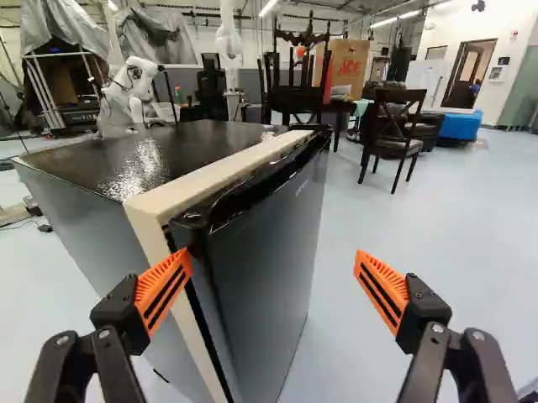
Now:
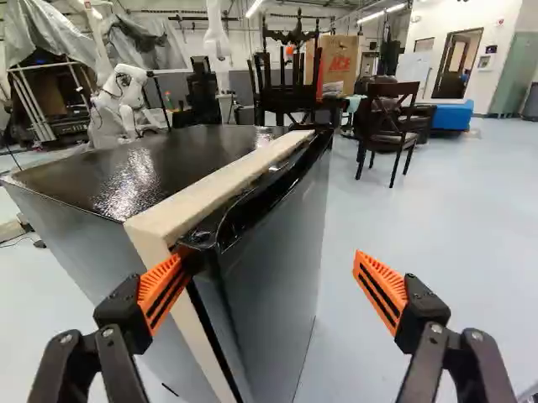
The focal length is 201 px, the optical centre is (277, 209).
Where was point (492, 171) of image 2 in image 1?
[496, 183]
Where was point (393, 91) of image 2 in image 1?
[400, 97]
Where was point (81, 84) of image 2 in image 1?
[92, 74]
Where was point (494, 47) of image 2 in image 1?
[507, 59]
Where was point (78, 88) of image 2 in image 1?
[90, 78]
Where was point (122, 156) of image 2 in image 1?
[128, 145]
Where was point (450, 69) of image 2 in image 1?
[462, 78]
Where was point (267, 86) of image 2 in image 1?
[275, 86]
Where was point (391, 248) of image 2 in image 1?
[387, 253]
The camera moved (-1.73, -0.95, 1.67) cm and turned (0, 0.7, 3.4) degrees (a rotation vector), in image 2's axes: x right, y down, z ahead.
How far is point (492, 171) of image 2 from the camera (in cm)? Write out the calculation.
Same point in image 1: (496, 183)
Lens distortion: too large to triangulate
Depth ≈ 218.6 cm
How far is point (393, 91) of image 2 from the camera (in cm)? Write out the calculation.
Same point in image 1: (400, 97)
Lens distortion: small
Corrected for the turn = (400, 97) rotated by (0, -0.7, -3.4) degrees = (390, 91)
Shift in x = 390 - 393 = -3 px, too small to triangulate
Depth ≈ 167.2 cm
